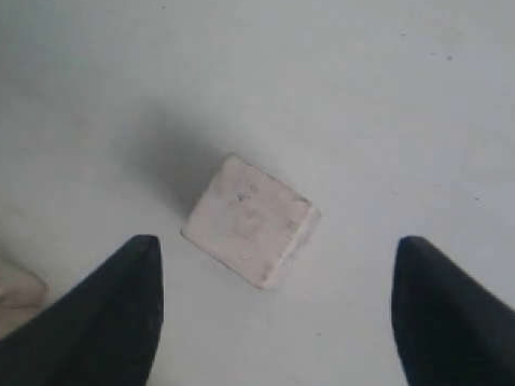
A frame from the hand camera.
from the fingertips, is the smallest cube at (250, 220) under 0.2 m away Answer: yes
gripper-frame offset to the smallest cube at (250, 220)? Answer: 0.009 m to the left / 0.034 m down / 0.078 m forward
